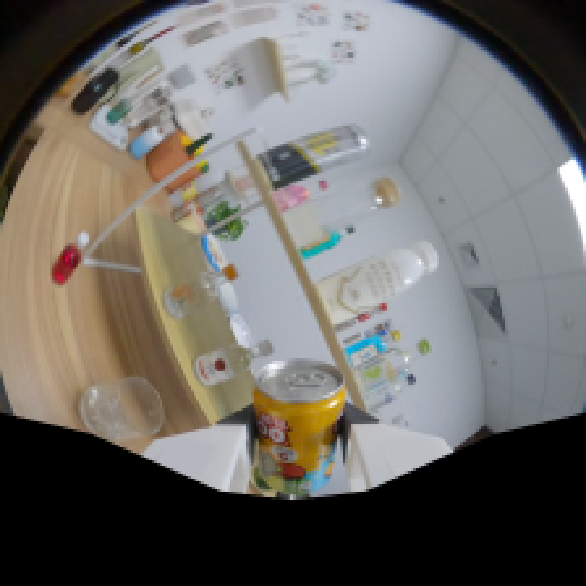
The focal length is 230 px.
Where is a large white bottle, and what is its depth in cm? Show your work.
Location: (385, 278)
Edge pixels: (369, 256), (389, 296)
Size in pixels = √((389 - 369)² + (296 - 256)²) = 45 px
Real size ≈ 4.7 cm
Distance = focal length × real size / size in pixels = 230 × 4.7 / 45 = 24.0 cm
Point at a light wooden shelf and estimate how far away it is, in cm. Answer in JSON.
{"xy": [294, 249], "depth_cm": 21.6}
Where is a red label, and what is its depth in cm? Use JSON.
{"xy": [223, 367], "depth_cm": 23.8}
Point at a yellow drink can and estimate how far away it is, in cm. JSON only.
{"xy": [299, 425], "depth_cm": 9.3}
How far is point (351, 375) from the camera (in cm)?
20.7
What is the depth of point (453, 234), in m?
1.748
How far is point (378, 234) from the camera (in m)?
2.011
